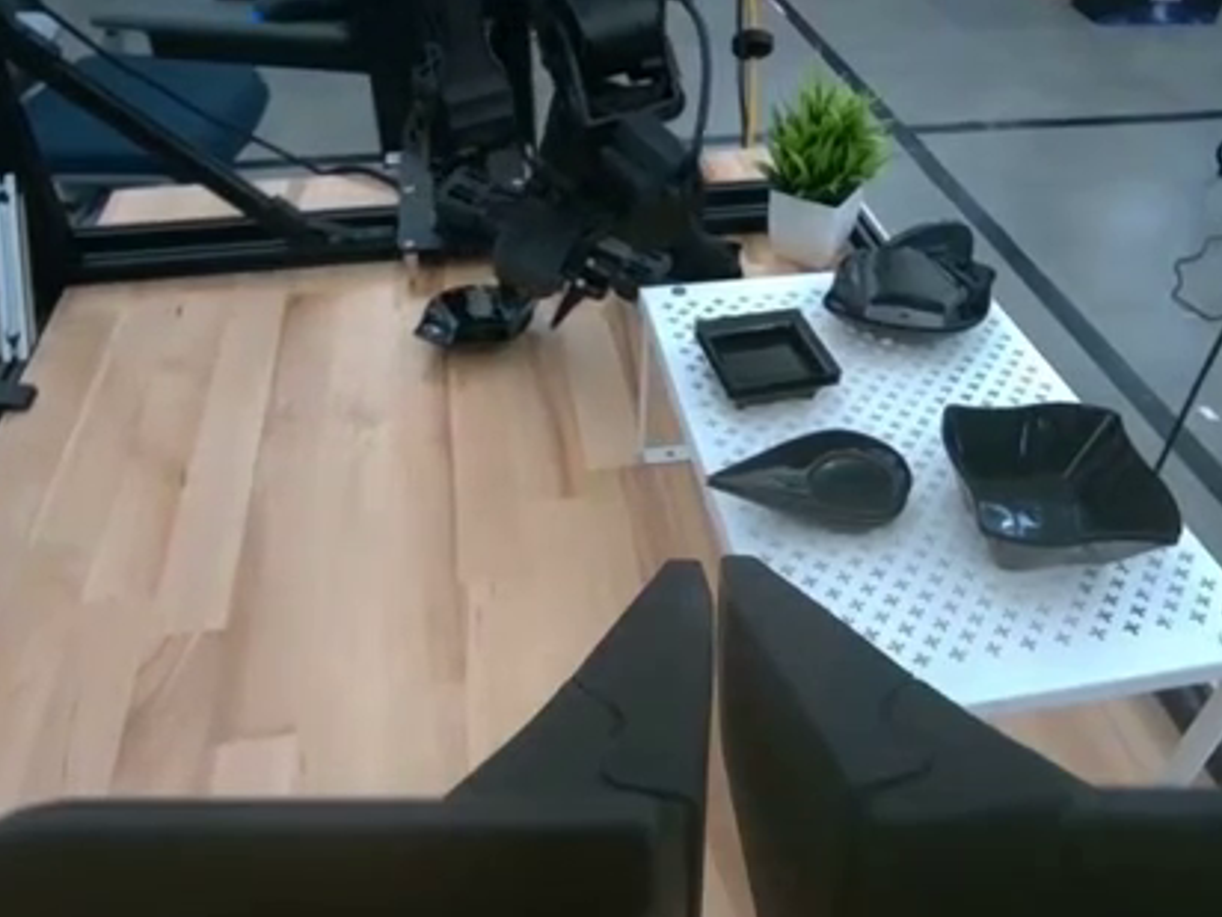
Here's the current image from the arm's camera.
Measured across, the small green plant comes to 4.2 in.
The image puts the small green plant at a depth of 31.9 in.
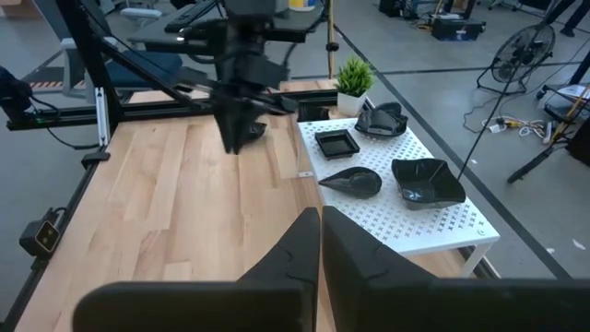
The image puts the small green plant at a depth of 31.9 in.
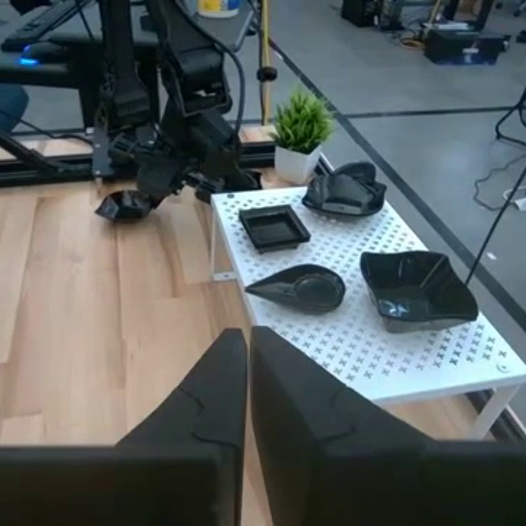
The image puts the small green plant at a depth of 31.9 in.
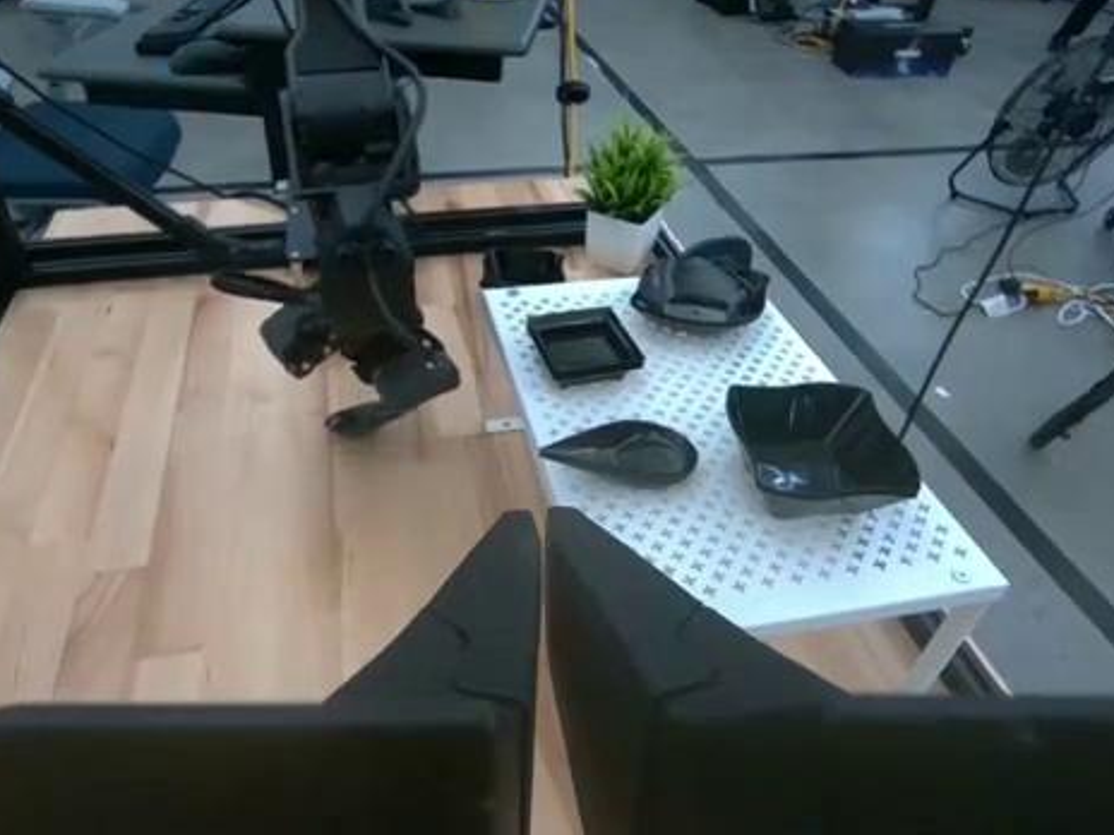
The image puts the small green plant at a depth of 31.9 in.
